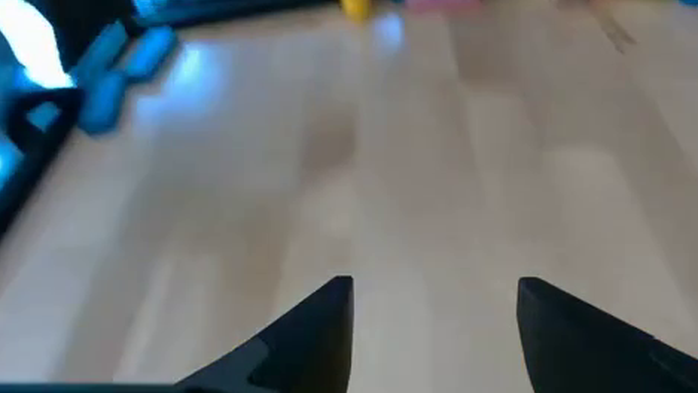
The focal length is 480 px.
Q: Which of point (392,94) and point (593,97) is at the greater distance from the camera?
1) point (392,94)
2) point (593,97)
A: 1
Q: Tell me the distance between point (14,237) and point (392,94).
1) 32.7 cm
2) 4.0 cm
3) 8.0 cm
4) 16.2 cm
A: 1
Q: distance from camera to point (496,98)?
1) 39.3 cm
2) 10.3 cm
3) 20.1 cm
A: 1
Q: distance camera point (262,186)
1) 25.5 cm
2) 37.5 cm
A: 2
Q: Say which is nearer to the lens: point (14,237) or point (283,264).
1) point (283,264)
2) point (14,237)
A: 1
Q: point (54,366) further than 38 cm from cam
1) No
2) Yes
A: 1
Q: How far is point (262,186) away from point (496,98)?
1) 20.1 cm
2) 13.6 cm
3) 29.9 cm
4) 9.1 cm
A: 1
Q: Report the point-to-point distance between point (593,97) and point (54,366).
1) 19.7 cm
2) 41.9 cm
3) 28.7 cm
A: 2
